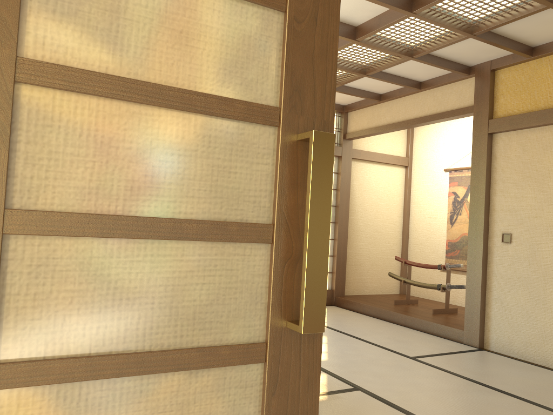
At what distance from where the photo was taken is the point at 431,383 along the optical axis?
366cm

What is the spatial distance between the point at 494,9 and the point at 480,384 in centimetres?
294

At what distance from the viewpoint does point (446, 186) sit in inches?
284

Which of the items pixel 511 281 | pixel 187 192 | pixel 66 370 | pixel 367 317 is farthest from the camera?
pixel 367 317

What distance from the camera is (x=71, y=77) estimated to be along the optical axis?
23.4 inches

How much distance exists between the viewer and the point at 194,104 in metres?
0.67

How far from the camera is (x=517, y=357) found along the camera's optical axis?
4.62 m

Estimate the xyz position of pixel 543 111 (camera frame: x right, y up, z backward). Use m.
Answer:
(2.50, 0.90, -4.48)

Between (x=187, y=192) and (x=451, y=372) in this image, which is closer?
(x=187, y=192)

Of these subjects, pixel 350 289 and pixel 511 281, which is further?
pixel 350 289

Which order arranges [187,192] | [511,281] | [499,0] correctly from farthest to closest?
1. [511,281]
2. [499,0]
3. [187,192]

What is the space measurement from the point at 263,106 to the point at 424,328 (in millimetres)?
5386

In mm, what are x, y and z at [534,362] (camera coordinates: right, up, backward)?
(2409, -1451, -4475)

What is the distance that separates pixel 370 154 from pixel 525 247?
10.5ft

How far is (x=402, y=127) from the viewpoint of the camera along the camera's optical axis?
6.14 m

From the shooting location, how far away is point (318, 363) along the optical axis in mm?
767

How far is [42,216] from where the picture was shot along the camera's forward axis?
0.58 meters

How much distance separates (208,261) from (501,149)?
16.1 ft

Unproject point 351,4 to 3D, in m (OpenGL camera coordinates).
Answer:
(0.64, 1.71, -4.04)

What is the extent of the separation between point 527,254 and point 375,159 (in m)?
3.24

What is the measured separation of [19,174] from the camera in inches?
22.4

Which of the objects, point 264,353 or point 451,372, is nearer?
point 264,353

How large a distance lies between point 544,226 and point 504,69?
168 cm
